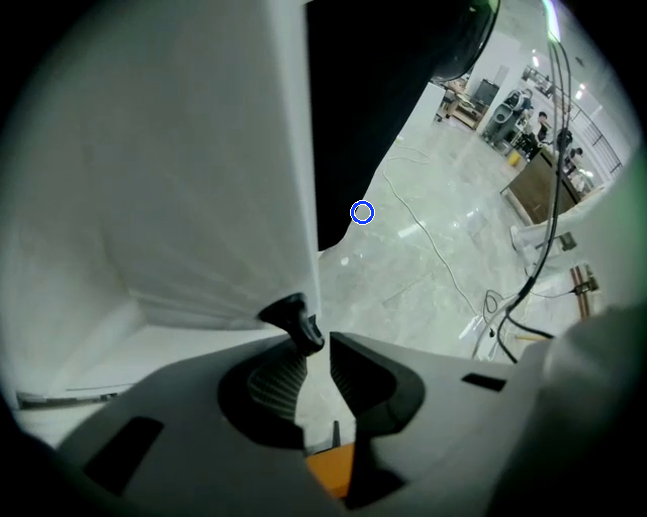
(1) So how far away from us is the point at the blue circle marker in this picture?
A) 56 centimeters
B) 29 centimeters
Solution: A) 56 centimeters
